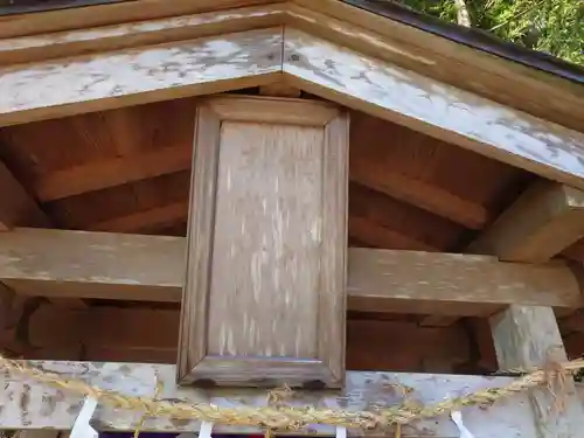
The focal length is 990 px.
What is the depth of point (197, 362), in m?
2.047
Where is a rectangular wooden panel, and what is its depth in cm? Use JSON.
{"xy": [265, 244], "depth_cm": 212.8}
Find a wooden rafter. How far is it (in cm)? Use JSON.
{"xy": [112, 172], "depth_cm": 248.9}
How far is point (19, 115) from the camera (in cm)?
208.7
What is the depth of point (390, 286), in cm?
233.9
